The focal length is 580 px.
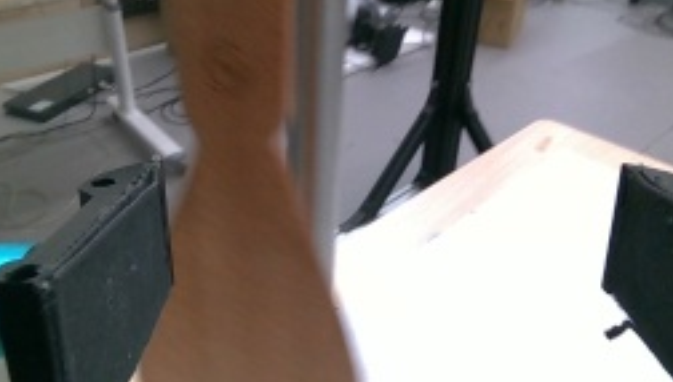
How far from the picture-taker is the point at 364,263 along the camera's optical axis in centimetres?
54.7

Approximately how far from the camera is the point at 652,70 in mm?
2661

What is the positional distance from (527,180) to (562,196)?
0.044 meters

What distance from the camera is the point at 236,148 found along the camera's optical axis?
151mm

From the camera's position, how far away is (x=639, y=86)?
250.9 centimetres

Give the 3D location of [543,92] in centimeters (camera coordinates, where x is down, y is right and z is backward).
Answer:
(-41.8, 87.1, -243.1)

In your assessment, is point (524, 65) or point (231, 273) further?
point (524, 65)

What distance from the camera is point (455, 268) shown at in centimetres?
54.4

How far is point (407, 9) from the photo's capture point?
3243 millimetres

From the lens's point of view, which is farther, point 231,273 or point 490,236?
point 490,236

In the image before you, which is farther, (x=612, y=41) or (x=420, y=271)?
(x=612, y=41)

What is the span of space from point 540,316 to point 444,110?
1.106 m

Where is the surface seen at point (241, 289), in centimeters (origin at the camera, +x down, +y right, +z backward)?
(2.9, -2.8, -17.0)

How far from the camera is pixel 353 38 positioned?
2.611 m

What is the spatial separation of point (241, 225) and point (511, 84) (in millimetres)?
2501

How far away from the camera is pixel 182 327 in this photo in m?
0.180

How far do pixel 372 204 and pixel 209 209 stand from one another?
4.569ft

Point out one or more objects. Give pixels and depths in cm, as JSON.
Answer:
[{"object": "spatula", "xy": [249, 249], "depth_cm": 16.3}]
